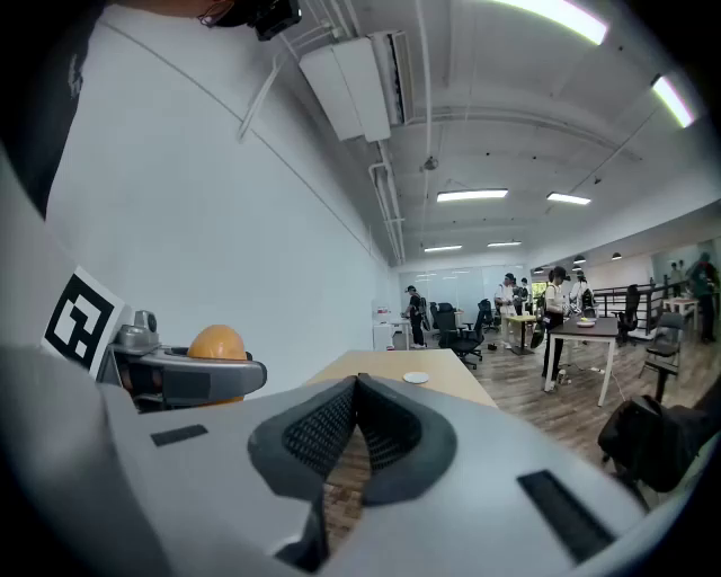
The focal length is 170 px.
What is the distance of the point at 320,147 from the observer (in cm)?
127.2

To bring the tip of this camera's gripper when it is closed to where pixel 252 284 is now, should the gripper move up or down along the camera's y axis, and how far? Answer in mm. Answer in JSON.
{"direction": "up", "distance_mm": 77}

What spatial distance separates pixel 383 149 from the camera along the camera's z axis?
1407 millimetres

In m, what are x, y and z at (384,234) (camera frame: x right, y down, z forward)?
(0.663, -1.484, 4.406)

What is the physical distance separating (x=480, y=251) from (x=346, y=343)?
5.33 m

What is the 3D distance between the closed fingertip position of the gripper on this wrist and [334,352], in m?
1.32

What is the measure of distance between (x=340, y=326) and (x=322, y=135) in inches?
73.51

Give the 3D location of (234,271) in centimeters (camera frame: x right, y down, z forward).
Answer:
(-47.6, -7.4, 56.2)

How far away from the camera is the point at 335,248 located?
149.9cm

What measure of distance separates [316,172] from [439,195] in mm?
1843

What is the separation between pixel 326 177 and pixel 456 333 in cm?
267.7

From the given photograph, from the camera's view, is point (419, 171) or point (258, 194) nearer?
point (258, 194)

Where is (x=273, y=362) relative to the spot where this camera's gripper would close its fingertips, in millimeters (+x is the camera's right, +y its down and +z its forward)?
(-399, 284, 606)

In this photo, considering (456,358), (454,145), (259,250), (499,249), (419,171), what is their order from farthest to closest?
(499,249) → (419,171) → (454,145) → (456,358) → (259,250)

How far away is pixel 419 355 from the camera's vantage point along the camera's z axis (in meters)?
1.33

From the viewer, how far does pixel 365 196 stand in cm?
288.8

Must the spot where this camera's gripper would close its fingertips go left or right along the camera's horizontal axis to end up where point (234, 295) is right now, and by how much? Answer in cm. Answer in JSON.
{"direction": "left", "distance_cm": 46.4}

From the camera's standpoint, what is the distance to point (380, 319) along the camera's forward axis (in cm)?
265.4

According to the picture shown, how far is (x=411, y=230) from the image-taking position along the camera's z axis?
16.952ft

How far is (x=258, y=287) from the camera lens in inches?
26.55

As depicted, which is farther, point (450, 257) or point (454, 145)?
point (450, 257)

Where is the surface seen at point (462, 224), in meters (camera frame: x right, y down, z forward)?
(3.163, -2.024, 4.604)

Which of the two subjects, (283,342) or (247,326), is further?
(283,342)

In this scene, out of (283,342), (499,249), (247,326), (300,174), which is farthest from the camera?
(499,249)

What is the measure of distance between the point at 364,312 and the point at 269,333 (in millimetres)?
1647

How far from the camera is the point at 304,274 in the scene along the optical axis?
1031 mm

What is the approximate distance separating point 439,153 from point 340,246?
222.7 cm
